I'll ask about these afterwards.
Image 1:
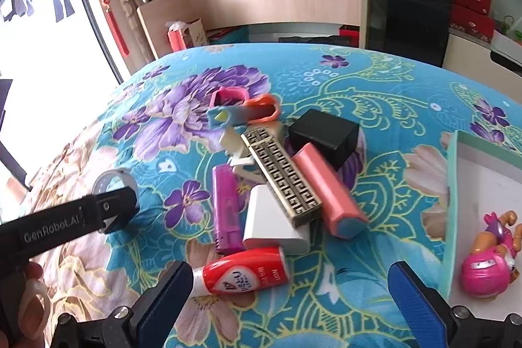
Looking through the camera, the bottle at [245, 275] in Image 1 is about one hundred twenty-eight millimetres away.
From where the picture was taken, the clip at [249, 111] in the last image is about one hundred ninety millimetres away.
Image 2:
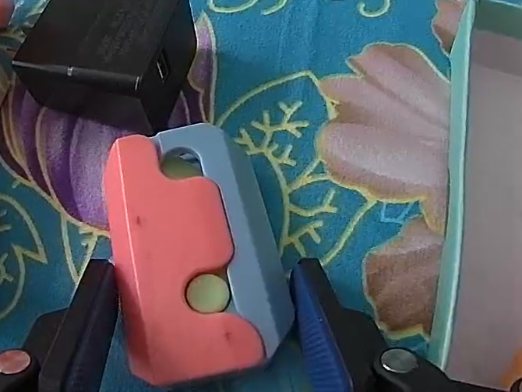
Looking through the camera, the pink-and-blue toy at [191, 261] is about one hundred eleven millimetres away.
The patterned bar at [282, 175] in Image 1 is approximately twenty-one millimetres in width.
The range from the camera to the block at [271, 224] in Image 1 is one hundred forty-two millimetres.
